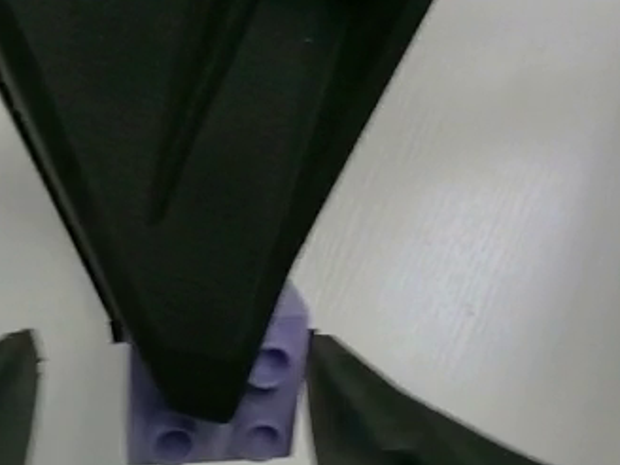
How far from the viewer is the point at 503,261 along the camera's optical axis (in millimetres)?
379

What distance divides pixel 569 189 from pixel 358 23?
305 mm

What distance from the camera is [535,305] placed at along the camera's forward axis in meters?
0.381

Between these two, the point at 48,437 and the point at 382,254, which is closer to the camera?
the point at 48,437

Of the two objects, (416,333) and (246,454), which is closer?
(246,454)

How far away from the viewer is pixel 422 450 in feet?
0.288

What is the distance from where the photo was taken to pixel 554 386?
378 mm

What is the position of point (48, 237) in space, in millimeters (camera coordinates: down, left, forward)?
(2, 119, 325)

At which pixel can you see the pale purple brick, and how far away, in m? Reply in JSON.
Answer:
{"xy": [222, 445], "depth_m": 0.127}

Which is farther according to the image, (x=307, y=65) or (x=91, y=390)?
(x=91, y=390)

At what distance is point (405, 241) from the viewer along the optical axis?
36.8 cm

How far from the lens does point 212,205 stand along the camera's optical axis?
0.363ft

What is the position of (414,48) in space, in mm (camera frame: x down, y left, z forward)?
(-91, -50, 380)

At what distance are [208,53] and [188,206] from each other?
2.2 centimetres

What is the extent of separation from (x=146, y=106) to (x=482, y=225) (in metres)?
0.294

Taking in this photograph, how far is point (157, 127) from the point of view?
105 mm

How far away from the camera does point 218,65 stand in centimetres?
10.4

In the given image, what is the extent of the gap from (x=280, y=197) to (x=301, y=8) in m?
0.028
